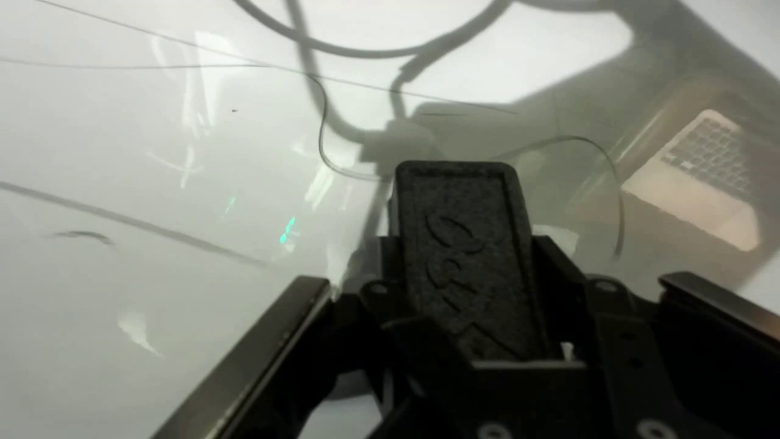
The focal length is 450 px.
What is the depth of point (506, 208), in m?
0.166
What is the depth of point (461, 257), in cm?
15.1
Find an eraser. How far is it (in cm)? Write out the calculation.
Location: (463, 244)
Edge pixels: (404, 279), (530, 248)
Size in the image = √((530 - 404)² + (279 - 248)²) = 130 px
Real size ≈ 4.6 cm
Distance = focal length × real size / size in the image = 450 × 4.6 / 130 = 15.9 cm
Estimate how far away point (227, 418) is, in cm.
7.9
